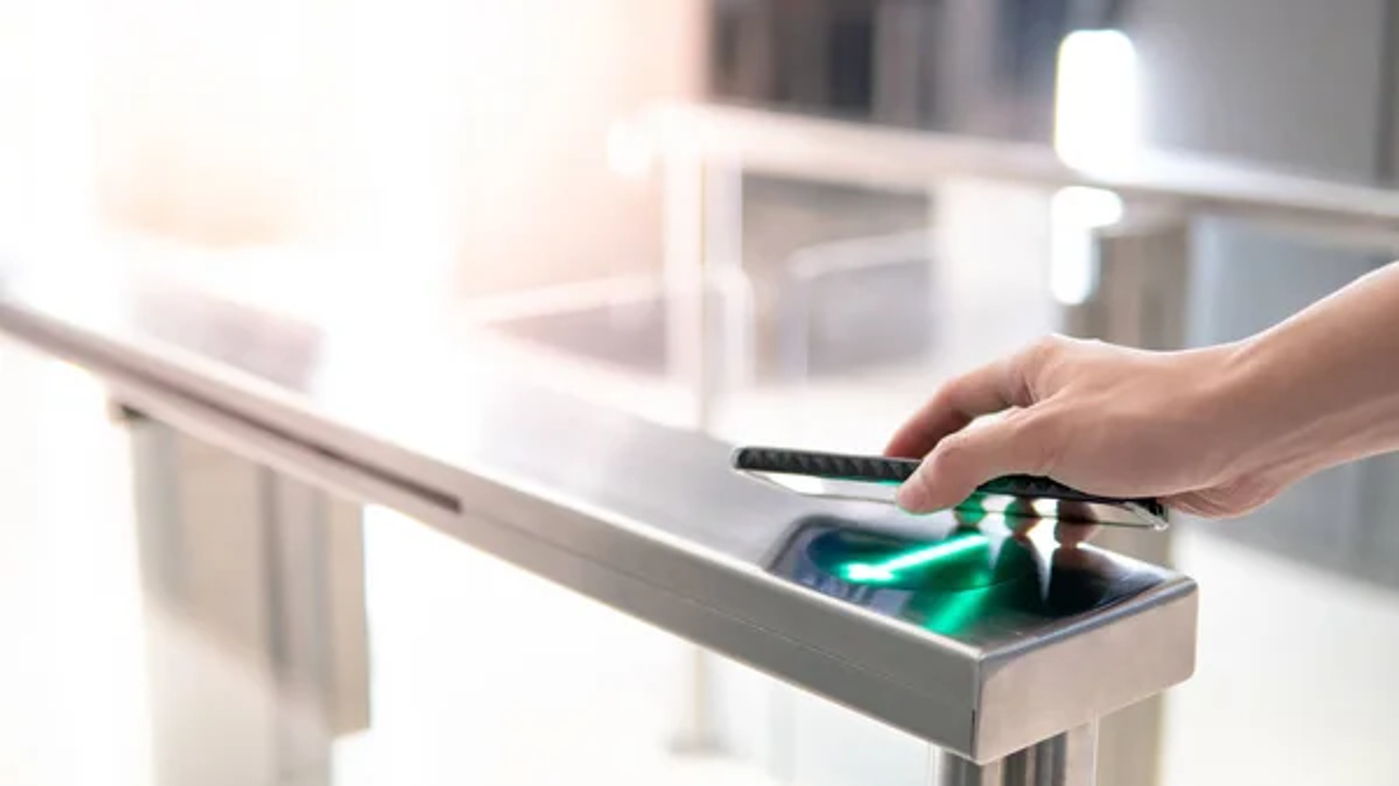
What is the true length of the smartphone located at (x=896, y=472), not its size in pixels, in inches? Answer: 5.9 inches
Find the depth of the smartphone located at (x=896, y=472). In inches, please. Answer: 36.0 inches
